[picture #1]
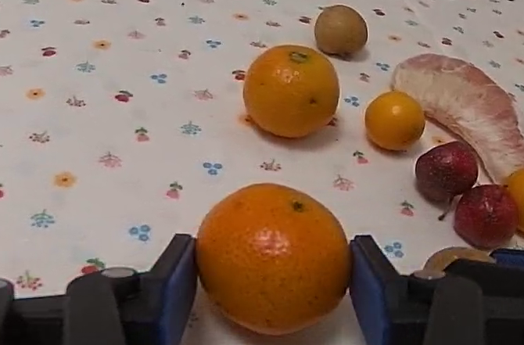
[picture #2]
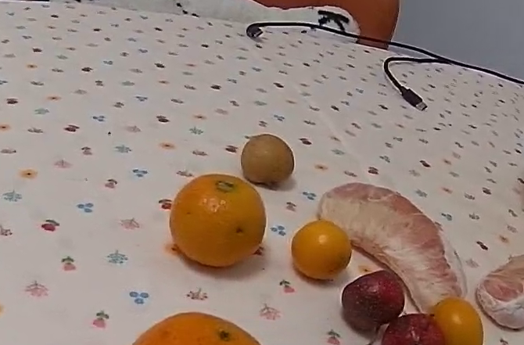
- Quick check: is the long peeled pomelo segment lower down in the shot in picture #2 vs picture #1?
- Yes
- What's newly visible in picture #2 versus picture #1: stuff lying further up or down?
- Up
